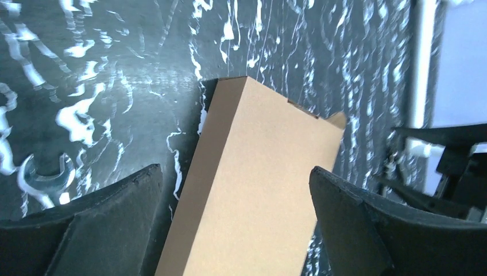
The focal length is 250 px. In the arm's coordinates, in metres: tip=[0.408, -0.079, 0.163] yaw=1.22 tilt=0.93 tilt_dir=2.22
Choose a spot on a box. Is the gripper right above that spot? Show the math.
Box: pixel (242, 226)
Going straight down, the gripper lands at: (157, 141)
Gap right in the picture ≈ 0.067 m
Gap up in the picture ≈ -0.090 m
Picture right, in the arm's axes = (cos(yaw), sin(yaw)) = (cos(1.22), sin(1.22)) = (0.344, 0.939)
Picture up, in the arm's axes = (-sin(yaw), cos(yaw)) = (-0.939, 0.344)
Move = gap right × picture right + gap up × picture up = 0.067 × (0.344, 0.939) + (-0.090) × (-0.939, 0.344) = (0.108, 0.032) m
New position = tip + move = (0.408, -0.079) + (0.108, 0.032) = (0.516, -0.047) m
Length of the move = √(0.108² + 0.032²) = 0.113 m
Lined up (within 0.02 m)? 0.113 ≥ 0.02, so no
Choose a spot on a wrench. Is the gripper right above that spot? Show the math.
Wrench: pixel (43, 187)
Going straight down, the gripper lands at: (157, 141)
Gap right in the picture ≈ -0.100 m
Gap up in the picture ≈ -0.032 m
Picture right, in the arm's axes = (cos(yaw), sin(yaw)) = (cos(1.22), sin(1.22)) = (0.344, 0.939)
Picture up, in the arm's axes = (-sin(yaw), cos(yaw)) = (-0.939, 0.344)
Move = gap right × picture right + gap up × picture up = -0.100 × (0.344, 0.939) + (-0.032) × (-0.939, 0.344) = (-0.004, -0.105) m
New position = tip + move = (0.408, -0.079) + (-0.004, -0.105) = (0.404, -0.184) m
Length of the move = √((-0.004)² + (-0.105)²) = 0.105 m
Lined up (within 0.02 m)? 0.105 ≥ 0.02, so no
